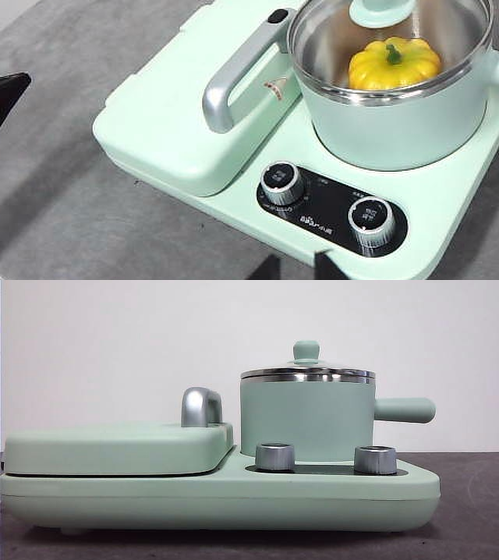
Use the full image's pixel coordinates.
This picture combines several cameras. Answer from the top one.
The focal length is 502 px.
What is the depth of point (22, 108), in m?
0.699
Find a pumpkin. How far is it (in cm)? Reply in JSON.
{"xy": [394, 64], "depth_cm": 41.7}
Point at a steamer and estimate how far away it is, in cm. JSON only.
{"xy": [403, 114], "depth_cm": 35.8}
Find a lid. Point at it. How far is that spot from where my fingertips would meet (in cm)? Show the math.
Where the fingertips would meet: at (298, 270), depth ≈ 12.3 cm
Lid: at (389, 13), depth ≈ 36.8 cm
Forward = object depth - fingertip depth = 36.8 - 12.3 = 24.5 cm
Right of the fingertips ≈ 6.9 cm
Down from the fingertips ≈ -13.0 cm
Total distance = √(forward² + right² + down²) = √(24.5² + 6.9² + (-13.0)²) = 28.6 cm
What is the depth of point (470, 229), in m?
0.422
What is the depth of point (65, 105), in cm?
68.0
